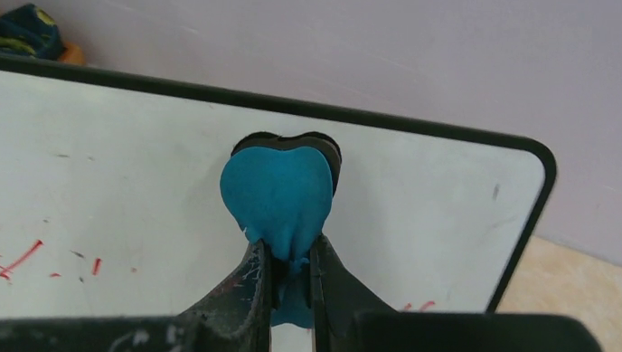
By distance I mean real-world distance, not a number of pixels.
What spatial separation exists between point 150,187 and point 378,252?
10.5 cm

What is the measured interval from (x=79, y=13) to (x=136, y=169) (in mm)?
267

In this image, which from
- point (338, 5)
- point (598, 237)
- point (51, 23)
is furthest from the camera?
point (598, 237)

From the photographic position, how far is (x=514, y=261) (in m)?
0.195

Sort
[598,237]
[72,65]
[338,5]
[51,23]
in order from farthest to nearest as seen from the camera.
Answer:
[598,237] > [51,23] > [338,5] > [72,65]

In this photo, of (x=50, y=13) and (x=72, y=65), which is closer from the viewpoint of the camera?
(x=72, y=65)

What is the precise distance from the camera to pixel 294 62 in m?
0.324

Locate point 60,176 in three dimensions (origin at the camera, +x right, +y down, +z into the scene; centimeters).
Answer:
(-10.3, 0.0, 15.9)

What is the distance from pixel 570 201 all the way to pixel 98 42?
457 mm

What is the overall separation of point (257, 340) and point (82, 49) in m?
0.399

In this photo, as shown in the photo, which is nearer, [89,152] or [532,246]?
[89,152]

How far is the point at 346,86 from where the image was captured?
329mm

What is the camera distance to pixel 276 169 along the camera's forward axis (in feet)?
0.371

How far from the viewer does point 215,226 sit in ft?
0.553

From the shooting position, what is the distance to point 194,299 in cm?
17.9

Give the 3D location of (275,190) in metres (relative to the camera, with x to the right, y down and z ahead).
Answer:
(-0.010, 0.004, 0.114)

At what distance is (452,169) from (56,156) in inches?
6.52

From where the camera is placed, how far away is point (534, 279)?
0.365 meters

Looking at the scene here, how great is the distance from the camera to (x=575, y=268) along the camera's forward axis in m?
0.383

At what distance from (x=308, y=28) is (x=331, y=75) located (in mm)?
43

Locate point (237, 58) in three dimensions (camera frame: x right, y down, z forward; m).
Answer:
(-0.063, -0.100, 0.336)

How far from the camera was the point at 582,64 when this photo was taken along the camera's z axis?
0.261 meters

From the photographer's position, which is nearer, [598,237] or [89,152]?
[89,152]
